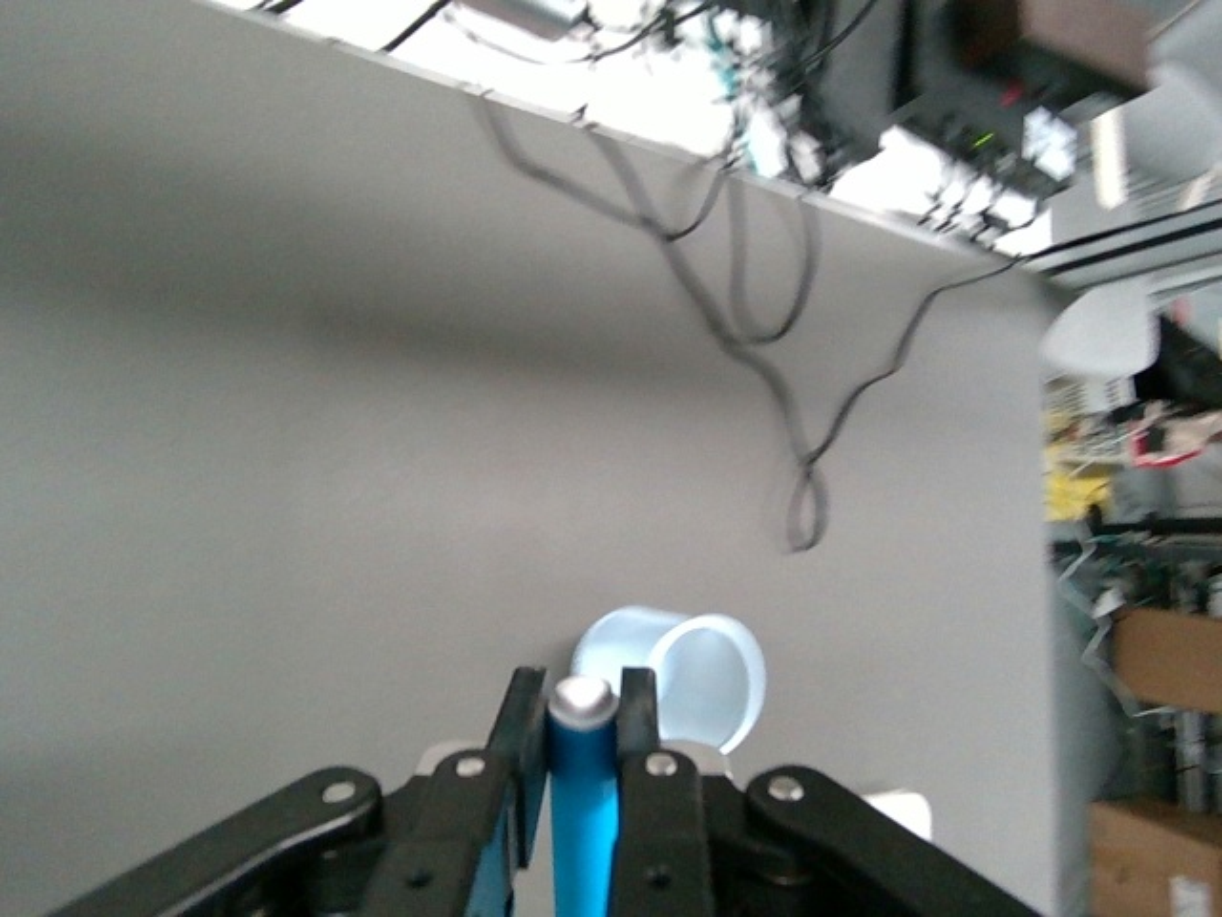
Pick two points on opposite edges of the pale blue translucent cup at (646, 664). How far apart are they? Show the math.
Actual span ≈ 13.5 cm
Edge pixels: (577, 647), (765, 695)
Span in pixels = √((765 − 577)² + (695 − 647)²) = 194 px
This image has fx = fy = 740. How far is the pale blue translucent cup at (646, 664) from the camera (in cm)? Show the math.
Distance = focal length × actual span / span in pixels = 740 × 13.5 / 194 = 51.5 cm
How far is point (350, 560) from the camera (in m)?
0.459
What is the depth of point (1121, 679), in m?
2.302
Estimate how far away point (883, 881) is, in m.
0.089
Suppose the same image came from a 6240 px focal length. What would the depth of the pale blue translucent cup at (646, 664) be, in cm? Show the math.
Distance = focal length × actual span / span in pixels = 6240 × 13.5 / 194 = 434.2 cm
